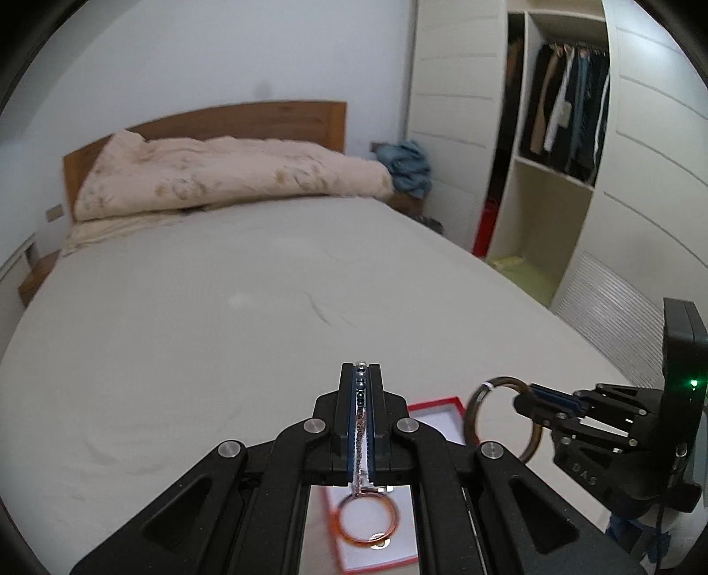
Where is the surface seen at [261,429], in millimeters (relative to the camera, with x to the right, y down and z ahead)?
(-139, 183, 338)

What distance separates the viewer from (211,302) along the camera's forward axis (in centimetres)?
55.1

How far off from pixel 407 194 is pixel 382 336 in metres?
1.346

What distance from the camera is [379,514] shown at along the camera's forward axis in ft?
0.835

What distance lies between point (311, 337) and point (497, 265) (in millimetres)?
1310

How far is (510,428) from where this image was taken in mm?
355

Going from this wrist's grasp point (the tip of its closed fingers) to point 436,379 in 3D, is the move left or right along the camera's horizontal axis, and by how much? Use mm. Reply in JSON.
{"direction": "right", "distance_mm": 132}

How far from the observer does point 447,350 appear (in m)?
0.497

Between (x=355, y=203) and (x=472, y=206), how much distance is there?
0.700 m

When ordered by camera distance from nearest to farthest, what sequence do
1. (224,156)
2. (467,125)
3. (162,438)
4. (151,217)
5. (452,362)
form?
(162,438), (452,362), (151,217), (224,156), (467,125)

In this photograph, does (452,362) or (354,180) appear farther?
(354,180)

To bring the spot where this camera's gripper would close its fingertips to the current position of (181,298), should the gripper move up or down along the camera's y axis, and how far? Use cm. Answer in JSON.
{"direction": "up", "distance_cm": 4.1}

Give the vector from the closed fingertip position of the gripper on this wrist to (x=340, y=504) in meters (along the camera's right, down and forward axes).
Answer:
(-0.023, 0.213, 0.132)

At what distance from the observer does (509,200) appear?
126.4cm

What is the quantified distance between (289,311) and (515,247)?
1.527 m

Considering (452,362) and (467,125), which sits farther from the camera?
(467,125)

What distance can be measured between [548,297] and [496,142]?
2.851 ft

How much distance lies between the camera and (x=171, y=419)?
0.317m

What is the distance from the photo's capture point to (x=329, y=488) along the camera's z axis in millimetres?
281

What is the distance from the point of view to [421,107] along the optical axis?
144.5cm

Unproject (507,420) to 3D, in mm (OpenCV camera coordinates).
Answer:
(243, 197, 368)

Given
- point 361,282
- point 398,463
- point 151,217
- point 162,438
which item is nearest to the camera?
point 398,463

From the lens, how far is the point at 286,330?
506mm

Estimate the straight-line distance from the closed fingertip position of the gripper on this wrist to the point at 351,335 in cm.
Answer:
38.3

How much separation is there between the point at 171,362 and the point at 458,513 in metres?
0.521

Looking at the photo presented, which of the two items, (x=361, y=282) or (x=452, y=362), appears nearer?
(x=452, y=362)

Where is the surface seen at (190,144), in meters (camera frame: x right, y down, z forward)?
(-0.858, -0.791, 1.013)
